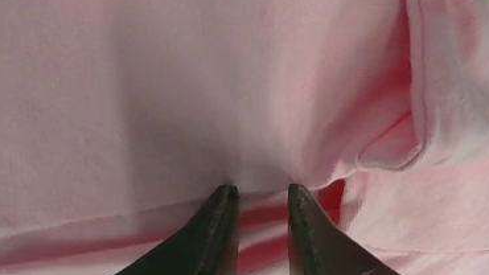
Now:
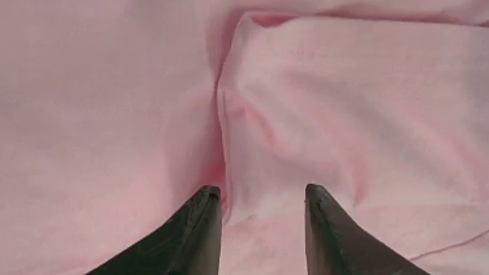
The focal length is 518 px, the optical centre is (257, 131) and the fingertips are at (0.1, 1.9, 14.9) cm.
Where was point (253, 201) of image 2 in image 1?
[452, 137]
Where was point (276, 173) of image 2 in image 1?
[480, 102]
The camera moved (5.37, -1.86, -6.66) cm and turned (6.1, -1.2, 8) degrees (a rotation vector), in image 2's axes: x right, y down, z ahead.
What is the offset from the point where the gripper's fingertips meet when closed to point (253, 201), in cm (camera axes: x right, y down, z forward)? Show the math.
Same point in image 1: (452, 137)
Lens distortion: small
Without the rotation = (452, 137) rotated by (-6.1, 1.2, -8) degrees = (468, 164)
Parallax in x = 468 − 253 = 215 px
Pixels from centre = 468 − 257 = 211 px
Depth = (focal length × move right − pixels from centre × move ahead) / parallax = (518 × 5.37 − 211 × (-6.66)) / 215 = (2781.66 − (-1405.26)) / 215 = 4186.92 / 215 = 19.5 cm
Right of the camera = (x − centre x) × depth / focal length = (253 − 257) × 19.5 / 518 = -0.2 cm
Down from the camera = (y − centre y) × depth / focal length = (201 − 131) × 19.5 / 518 = 2.6 cm
Offset = (right, down, depth) − fingertips = (-0.2, 2.6, 19.5) − (0.1, 1.9, 14.9) = (-0.3, 0.7, 4.6) cm
If I closed now, would that point be between the fingertips? no
